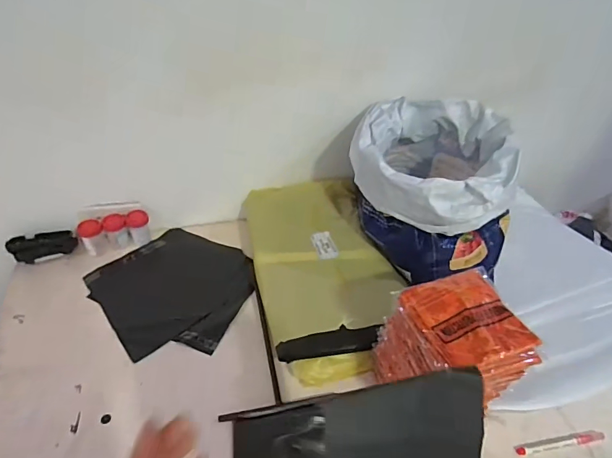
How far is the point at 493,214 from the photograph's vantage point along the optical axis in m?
0.72

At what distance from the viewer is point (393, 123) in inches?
32.16

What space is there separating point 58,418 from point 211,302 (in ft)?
0.94

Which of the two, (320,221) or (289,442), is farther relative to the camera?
(320,221)

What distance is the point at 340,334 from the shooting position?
662mm

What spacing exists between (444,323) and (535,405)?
12.29 inches

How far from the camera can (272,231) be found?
0.87 meters

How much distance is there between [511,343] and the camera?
0.49m

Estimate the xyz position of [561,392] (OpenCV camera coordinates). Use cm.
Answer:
(42.5, 27.3, 68.1)

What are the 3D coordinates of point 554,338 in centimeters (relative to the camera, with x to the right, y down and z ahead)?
(49.1, 21.7, 80.7)

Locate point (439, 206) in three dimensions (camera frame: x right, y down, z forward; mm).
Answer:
(213, -36, 649)

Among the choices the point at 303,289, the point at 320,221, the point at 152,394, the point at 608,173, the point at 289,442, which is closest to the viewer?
the point at 289,442

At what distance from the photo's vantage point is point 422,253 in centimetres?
72.2

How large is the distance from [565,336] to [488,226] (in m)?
0.28

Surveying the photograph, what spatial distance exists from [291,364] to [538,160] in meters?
1.20

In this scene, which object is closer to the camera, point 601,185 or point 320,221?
point 320,221

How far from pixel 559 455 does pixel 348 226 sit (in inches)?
20.04

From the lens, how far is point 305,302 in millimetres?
704

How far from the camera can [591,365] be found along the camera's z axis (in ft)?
2.35

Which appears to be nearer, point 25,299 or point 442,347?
point 442,347

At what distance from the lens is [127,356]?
0.67 m

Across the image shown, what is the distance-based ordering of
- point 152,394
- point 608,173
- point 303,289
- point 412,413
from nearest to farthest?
point 412,413
point 152,394
point 303,289
point 608,173

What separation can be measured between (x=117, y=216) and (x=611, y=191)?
1.44 meters
